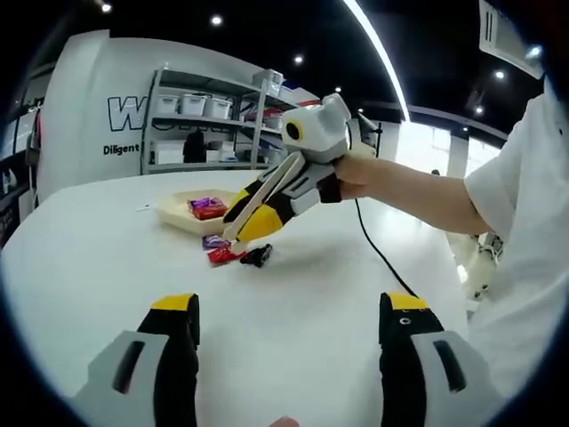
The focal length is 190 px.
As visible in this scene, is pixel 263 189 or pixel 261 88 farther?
pixel 261 88

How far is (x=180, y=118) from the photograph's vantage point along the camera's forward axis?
5.491ft

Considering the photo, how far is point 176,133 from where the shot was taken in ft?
7.15

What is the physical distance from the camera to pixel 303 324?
14.4cm

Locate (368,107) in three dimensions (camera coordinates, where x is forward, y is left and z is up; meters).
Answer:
(4.510, -2.338, 3.130)

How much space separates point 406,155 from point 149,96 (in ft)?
19.09

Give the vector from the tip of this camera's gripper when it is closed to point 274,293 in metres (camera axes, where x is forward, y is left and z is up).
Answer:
(0.056, 0.012, -0.031)

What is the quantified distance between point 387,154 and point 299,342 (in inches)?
222.46

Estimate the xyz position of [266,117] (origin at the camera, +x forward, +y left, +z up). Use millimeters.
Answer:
(3010, 399, 1702)

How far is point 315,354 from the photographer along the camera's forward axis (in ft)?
0.37

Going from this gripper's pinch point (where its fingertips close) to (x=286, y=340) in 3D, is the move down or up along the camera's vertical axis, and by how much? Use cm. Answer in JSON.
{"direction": "down", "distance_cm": 5.0}

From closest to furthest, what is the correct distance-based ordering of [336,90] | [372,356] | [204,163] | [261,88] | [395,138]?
[372,356]
[204,163]
[261,88]
[336,90]
[395,138]

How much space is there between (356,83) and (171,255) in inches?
197.39

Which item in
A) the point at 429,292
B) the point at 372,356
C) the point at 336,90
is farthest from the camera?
the point at 336,90

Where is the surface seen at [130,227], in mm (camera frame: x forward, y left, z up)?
(248, 285, -24)

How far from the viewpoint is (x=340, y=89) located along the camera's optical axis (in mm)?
3996

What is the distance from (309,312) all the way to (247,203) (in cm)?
14.6

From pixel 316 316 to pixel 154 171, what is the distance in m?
2.25

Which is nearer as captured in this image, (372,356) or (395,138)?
(372,356)

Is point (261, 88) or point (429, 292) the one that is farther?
point (261, 88)

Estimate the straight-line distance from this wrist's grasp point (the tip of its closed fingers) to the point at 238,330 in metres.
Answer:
0.06

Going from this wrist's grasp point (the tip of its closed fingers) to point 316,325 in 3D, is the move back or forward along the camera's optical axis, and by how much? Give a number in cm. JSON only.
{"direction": "forward", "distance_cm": 2.0}

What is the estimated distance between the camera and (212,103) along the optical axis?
6.278 ft

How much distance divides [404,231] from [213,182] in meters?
0.69

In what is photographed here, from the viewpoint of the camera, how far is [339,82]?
3.72 m

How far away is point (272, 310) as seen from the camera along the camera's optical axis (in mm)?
156

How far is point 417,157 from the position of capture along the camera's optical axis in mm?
4162
